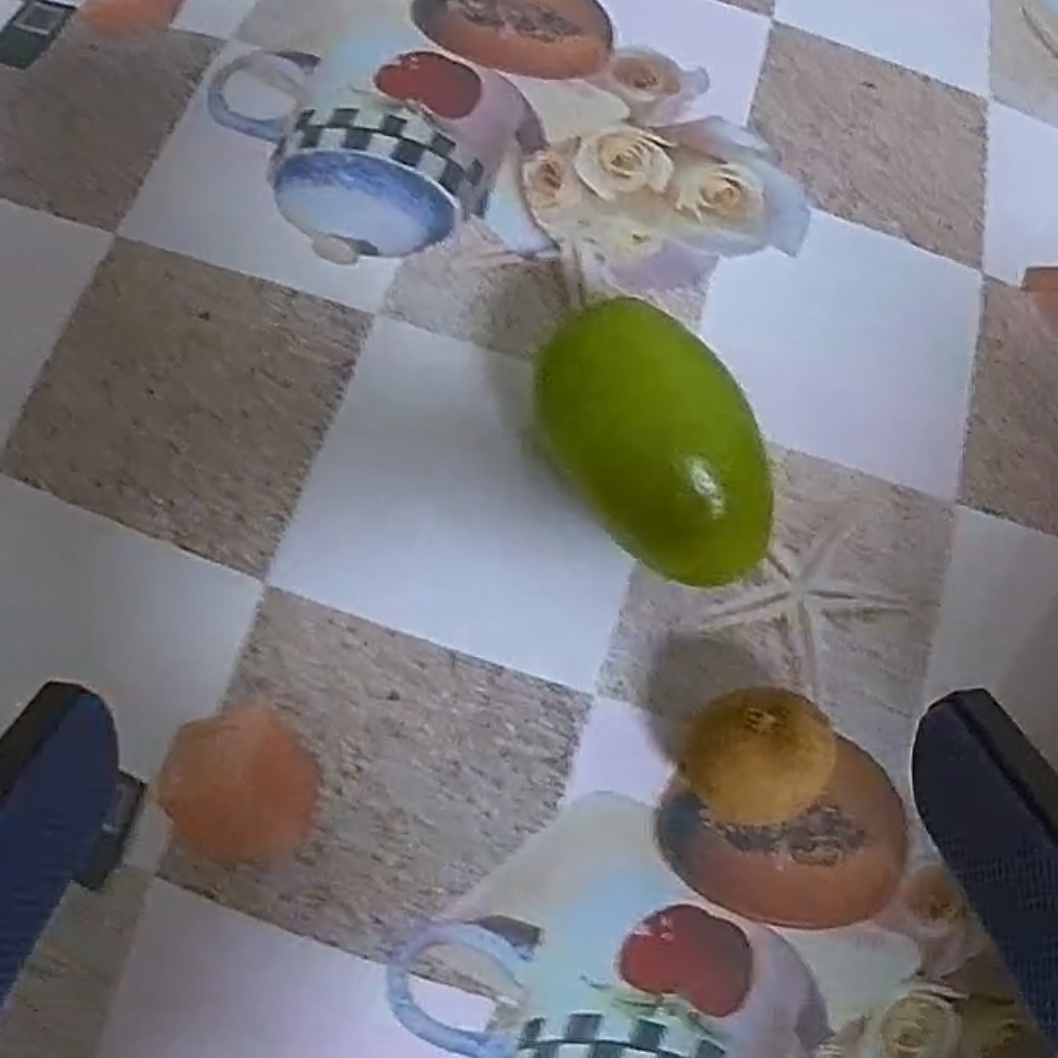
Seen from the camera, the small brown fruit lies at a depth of 15cm.
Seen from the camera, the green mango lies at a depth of 16cm.
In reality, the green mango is 3cm wide.
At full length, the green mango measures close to 6cm.
